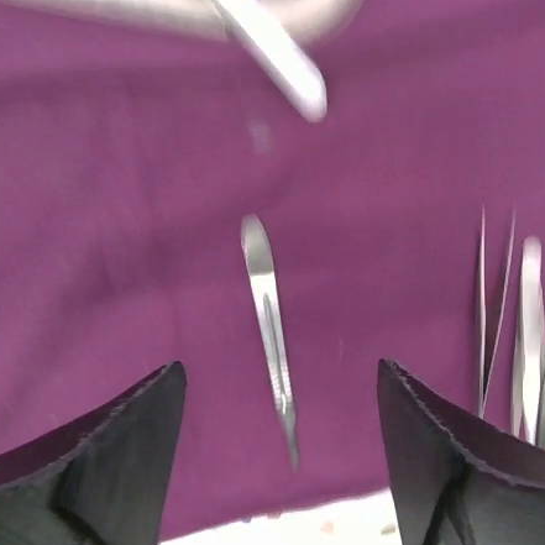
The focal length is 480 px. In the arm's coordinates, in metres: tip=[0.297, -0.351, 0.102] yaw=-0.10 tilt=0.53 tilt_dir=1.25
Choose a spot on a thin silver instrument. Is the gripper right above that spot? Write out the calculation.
Thin silver instrument: pixel (255, 241)
Spot straight below the gripper: (266, 285)
Gap right in the picture ~ -0.004 m
Gap up in the picture ~ 0.022 m
Picture right, in the arm's axes = (cos(yaw), sin(yaw)) = (cos(-0.10), sin(-0.10)) = (0.995, -0.100)
Picture up, in the arm's axes = (-sin(yaw), cos(yaw)) = (0.100, 0.995)
Move = gap right * picture right + gap up * picture up = -0.004 * (0.995, -0.100) + 0.022 * (0.100, 0.995) = (-0.002, 0.022) m
Goal = tip + move = (0.297, -0.351) + (-0.002, 0.022) = (0.295, -0.329) m
Distance to move = sqrt((-0.002)**2 + 0.022**2) = 0.022 m
Lined up (within 0.02 m)? 0.022 >= 0.02, so no
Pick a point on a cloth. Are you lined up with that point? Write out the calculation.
Cloth: pixel (90, 161)
Spot straight below the gripper: (266, 285)
Gap right in the picture ~ -0.070 m
Gap up in the picture ~ 0.057 m
Picture right, in the arm's axes = (cos(yaw), sin(yaw)) = (cos(-0.10), sin(-0.10)) = (0.995, -0.100)
Picture up, in the arm's axes = (-sin(yaw), cos(yaw)) = (0.100, 0.995)
Move = gap right * picture right + gap up * picture up = -0.070 * (0.995, -0.100) + 0.057 * (0.100, 0.995) = (-0.064, 0.064) m
Goal = tip + move = (0.297, -0.351) + (-0.064, 0.064) = (0.233, -0.287) m
Distance to move = sqrt((-0.064)**2 + 0.064**2) = 0.091 m
Lined up (within 0.02 m)? 0.091 >= 0.02, so no
